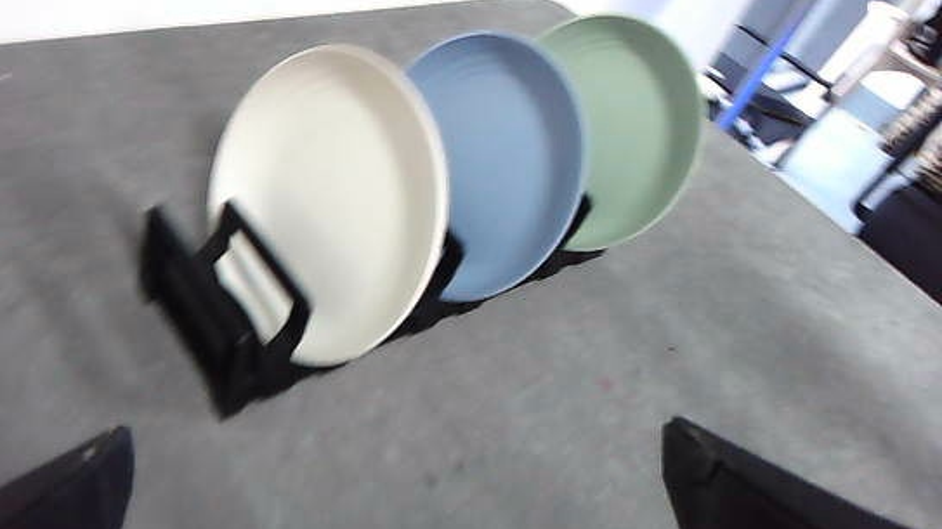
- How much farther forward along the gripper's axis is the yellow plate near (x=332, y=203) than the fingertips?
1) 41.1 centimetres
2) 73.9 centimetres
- 1
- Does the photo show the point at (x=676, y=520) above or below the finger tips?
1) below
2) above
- 1
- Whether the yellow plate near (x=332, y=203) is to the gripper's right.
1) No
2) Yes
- 1
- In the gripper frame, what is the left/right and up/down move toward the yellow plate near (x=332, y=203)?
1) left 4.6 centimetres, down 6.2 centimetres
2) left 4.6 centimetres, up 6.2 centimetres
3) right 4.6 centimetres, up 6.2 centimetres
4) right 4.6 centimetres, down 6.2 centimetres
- 1
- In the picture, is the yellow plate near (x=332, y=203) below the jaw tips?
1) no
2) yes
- 1
